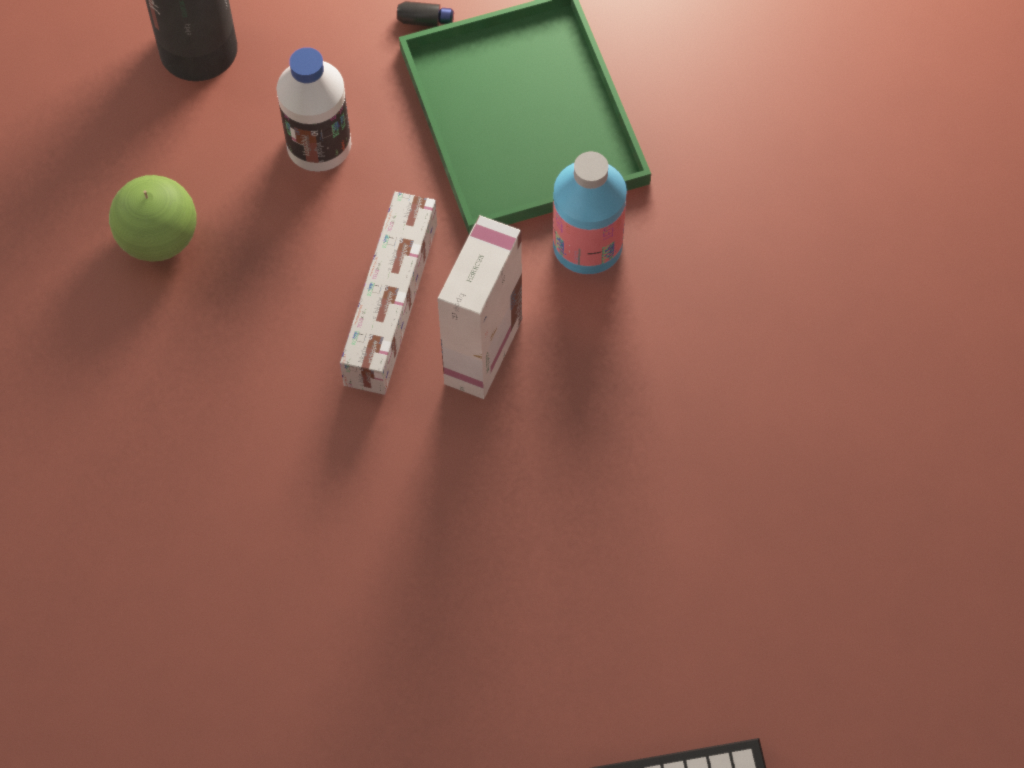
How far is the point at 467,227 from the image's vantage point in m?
2.066

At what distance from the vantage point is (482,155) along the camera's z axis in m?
2.108

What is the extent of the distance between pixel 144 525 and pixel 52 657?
0.455 ft

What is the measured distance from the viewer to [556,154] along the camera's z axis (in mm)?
2108

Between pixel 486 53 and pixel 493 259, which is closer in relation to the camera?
pixel 493 259

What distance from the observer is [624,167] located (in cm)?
210.1

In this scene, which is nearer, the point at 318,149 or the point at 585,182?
the point at 585,182

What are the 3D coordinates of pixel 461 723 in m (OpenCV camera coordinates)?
(-0.042, 0.282, 1.861)

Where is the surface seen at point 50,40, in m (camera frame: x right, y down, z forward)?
(-0.448, -0.333, 2.175)

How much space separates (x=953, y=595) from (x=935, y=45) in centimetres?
56.9

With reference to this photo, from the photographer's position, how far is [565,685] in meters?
1.875

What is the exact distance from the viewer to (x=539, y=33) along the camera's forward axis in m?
2.170

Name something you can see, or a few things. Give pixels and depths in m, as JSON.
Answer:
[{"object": "plug", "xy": [424, 14], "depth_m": 2.161}, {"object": "box", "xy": [389, 293], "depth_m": 1.994}]

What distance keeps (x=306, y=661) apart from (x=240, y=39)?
643 millimetres

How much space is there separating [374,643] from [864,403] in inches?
19.07

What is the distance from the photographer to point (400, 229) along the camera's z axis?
2.023m

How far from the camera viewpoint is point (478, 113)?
6.985ft

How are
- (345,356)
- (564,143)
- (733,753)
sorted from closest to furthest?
1. (733,753)
2. (345,356)
3. (564,143)
